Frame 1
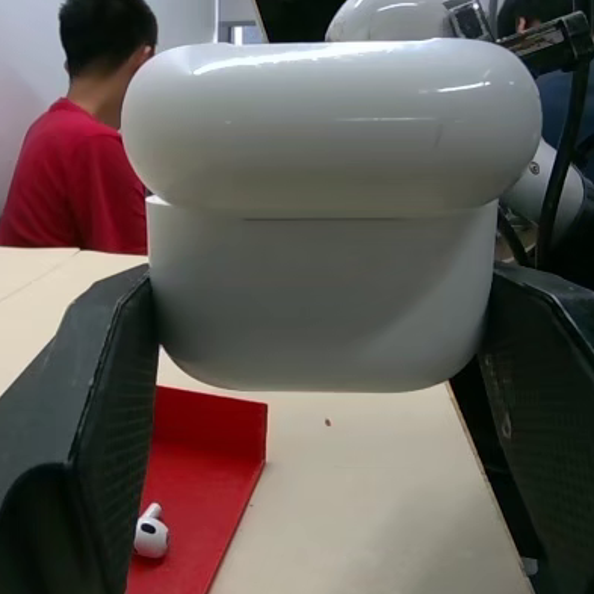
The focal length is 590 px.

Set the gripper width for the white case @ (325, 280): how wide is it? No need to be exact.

50 mm

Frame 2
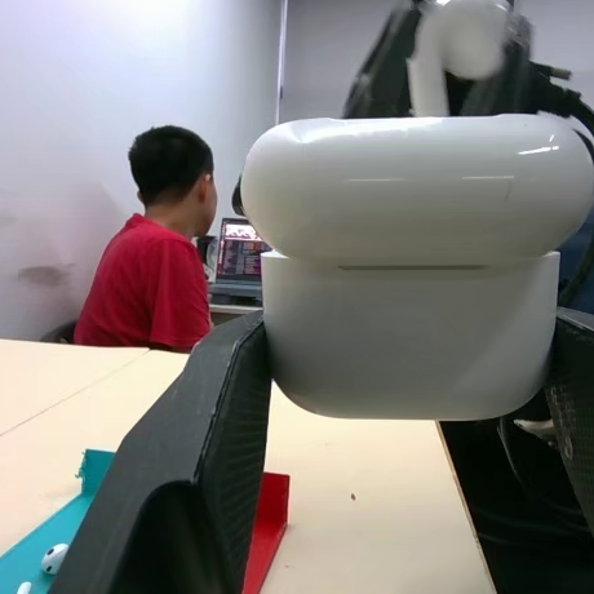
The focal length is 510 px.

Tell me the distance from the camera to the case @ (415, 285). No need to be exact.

84 mm

